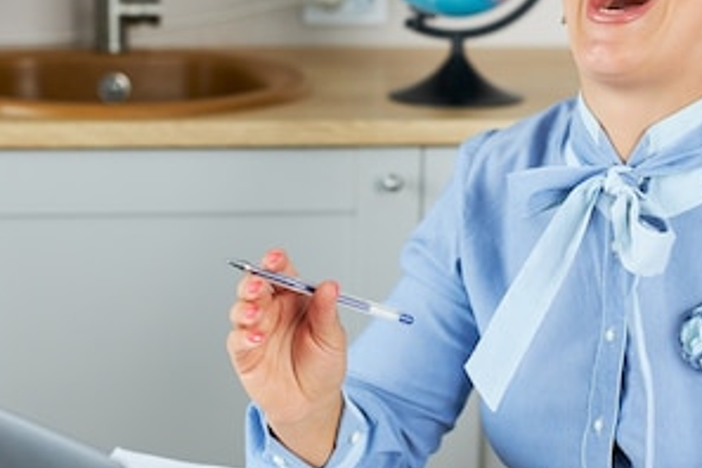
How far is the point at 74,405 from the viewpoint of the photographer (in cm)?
254

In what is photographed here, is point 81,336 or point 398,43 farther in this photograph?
point 398,43

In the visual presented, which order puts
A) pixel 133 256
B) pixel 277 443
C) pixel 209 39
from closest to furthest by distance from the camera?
pixel 277 443, pixel 133 256, pixel 209 39

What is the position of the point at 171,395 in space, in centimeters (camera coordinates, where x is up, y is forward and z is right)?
(-21, 256, -23)

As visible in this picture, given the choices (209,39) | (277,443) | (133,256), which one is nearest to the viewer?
(277,443)

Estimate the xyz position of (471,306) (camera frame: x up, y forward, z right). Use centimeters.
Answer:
(-7, 178, 11)

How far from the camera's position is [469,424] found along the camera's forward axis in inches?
103

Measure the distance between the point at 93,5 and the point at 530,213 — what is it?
1.40 meters

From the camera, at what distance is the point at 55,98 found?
2.89 m

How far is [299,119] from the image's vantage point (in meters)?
2.47

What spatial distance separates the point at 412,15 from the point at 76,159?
0.75 meters

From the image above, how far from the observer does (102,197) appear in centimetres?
247

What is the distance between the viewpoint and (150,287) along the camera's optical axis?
2516mm

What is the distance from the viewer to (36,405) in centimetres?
254

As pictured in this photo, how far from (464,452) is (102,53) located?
2.61 ft

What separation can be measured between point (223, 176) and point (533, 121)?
0.73m

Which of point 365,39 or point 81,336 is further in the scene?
point 365,39

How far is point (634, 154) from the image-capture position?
1.66m

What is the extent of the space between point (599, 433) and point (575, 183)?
214 millimetres

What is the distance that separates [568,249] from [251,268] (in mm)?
335

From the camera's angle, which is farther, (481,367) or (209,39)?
(209,39)

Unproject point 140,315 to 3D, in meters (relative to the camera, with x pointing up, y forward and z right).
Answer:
(-0.10, 2.52, -0.27)

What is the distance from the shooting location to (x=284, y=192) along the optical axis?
2.49 m
